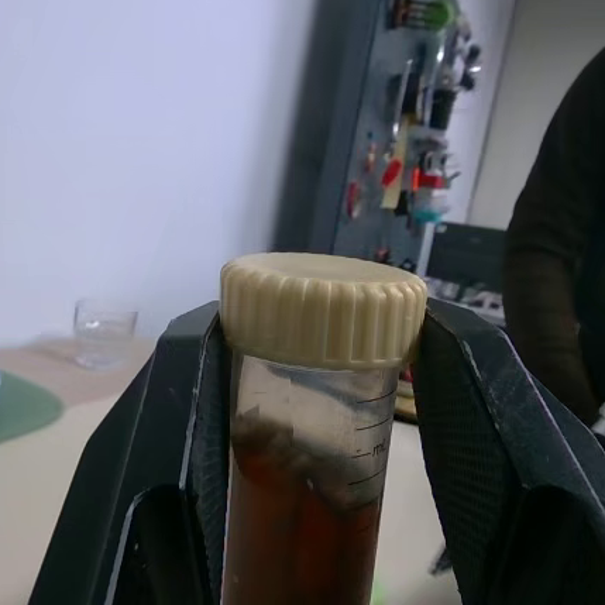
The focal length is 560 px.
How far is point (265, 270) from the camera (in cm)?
8.6
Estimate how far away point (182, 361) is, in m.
0.077
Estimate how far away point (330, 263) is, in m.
0.098
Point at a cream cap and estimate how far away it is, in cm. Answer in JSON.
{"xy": [327, 312], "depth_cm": 7.9}
